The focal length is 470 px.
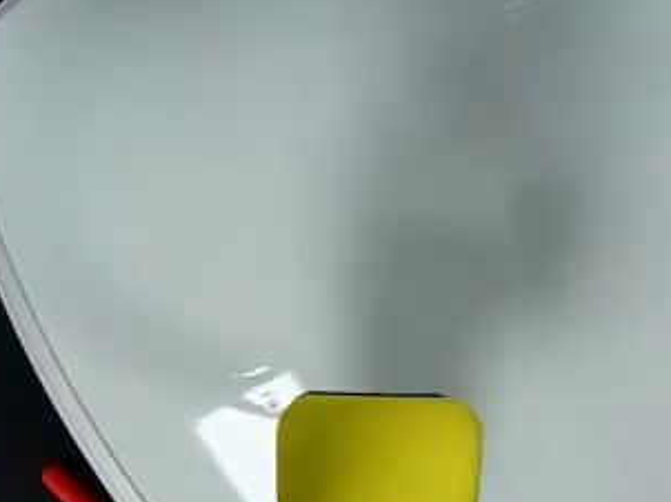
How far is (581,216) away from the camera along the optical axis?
0.196 meters

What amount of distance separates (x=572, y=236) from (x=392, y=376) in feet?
0.345

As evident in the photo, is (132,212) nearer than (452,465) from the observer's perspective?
No

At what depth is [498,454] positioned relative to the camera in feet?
0.637

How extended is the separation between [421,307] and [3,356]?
0.230 m

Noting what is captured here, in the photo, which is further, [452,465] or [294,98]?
[294,98]

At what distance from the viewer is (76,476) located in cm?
21.0

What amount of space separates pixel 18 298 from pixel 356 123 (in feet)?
0.645

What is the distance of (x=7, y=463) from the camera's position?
0.702 feet

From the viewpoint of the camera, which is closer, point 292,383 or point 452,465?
point 452,465

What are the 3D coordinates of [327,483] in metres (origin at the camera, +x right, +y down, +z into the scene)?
(-0.002, 0.049, 0.091)

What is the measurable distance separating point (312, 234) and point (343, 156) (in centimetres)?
3.7

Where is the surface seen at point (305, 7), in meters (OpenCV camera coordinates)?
(-0.016, -0.120, 0.208)

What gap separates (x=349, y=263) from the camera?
0.662ft

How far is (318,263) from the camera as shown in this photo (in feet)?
0.665

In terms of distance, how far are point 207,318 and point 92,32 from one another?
0.173 meters

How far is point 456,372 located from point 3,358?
24.6 cm

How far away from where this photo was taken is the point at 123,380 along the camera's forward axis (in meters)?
0.206

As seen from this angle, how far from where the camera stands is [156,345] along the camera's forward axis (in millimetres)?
206

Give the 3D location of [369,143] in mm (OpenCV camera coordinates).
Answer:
(15, -48, 203)

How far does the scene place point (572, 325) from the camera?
0.638ft
